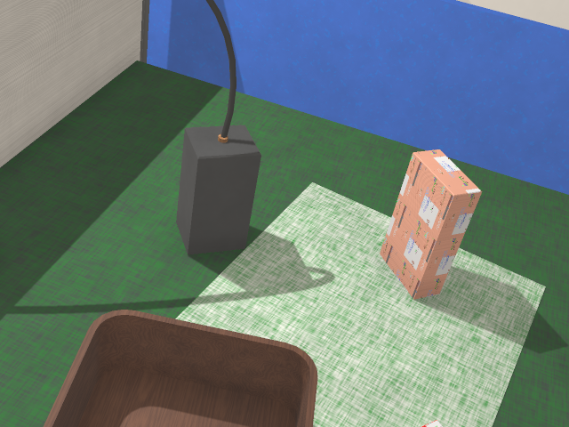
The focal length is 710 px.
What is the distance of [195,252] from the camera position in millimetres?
938

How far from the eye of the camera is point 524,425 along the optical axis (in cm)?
81.1

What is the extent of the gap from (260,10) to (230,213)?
20.85 inches

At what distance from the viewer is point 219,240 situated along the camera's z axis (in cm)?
93.9

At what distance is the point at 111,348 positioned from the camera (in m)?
0.744

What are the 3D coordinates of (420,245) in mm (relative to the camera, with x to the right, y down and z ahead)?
(171, 40, 913)

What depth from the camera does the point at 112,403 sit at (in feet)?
2.410

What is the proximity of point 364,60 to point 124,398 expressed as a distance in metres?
0.782

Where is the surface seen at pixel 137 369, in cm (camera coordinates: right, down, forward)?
(-16.0, 17.0, 77.2)

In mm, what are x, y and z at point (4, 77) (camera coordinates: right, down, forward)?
(-382, -185, 956)

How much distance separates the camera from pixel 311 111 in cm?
137.6

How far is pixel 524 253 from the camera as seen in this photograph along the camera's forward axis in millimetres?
1064

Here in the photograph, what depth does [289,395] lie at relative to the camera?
2.485ft

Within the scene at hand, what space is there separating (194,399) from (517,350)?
1.355ft

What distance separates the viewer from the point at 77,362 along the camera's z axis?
0.664m
